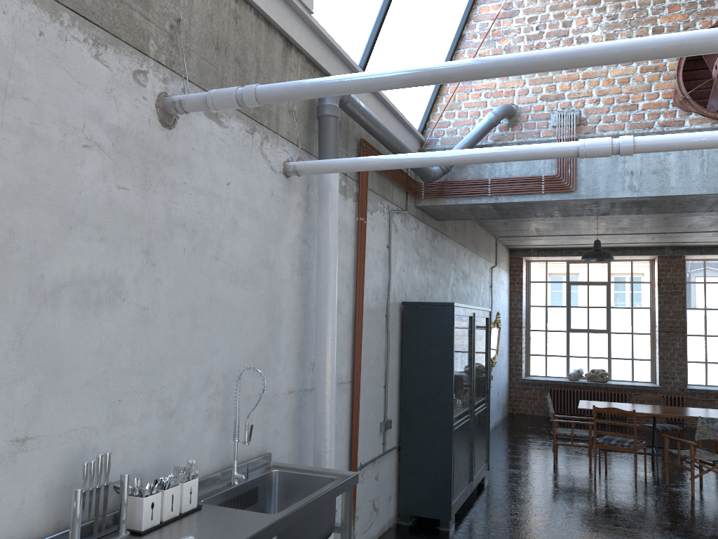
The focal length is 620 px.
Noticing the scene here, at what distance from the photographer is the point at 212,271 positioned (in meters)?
3.43

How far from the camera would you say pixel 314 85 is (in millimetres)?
2741

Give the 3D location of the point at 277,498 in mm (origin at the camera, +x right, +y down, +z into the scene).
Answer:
(-497, 1394, 3787)

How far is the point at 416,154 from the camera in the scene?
3902mm

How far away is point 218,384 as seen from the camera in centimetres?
349

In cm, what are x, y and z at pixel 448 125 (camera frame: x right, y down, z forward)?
(105, -168, 727)

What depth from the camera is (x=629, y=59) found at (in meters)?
2.30

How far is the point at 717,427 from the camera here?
7.84m

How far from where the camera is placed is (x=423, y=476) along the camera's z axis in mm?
6383

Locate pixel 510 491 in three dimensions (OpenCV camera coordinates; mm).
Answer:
(1901, 2779, 7787)

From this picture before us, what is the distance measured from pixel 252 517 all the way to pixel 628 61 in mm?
2502

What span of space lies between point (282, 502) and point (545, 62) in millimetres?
2856

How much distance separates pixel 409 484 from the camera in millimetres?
6427

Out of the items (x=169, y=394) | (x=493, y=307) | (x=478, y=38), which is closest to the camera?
(x=169, y=394)

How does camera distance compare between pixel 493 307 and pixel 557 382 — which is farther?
pixel 557 382

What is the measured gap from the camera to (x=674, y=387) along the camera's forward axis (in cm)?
1351

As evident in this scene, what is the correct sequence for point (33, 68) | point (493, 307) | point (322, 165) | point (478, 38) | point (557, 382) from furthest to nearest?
point (557, 382) > point (493, 307) > point (478, 38) > point (322, 165) > point (33, 68)

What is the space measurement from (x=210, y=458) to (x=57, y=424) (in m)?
1.12

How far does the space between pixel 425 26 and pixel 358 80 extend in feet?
13.8

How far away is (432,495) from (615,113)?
4.44m

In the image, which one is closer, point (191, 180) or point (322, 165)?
point (191, 180)

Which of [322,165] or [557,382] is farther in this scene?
[557,382]

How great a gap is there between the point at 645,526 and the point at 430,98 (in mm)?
5248
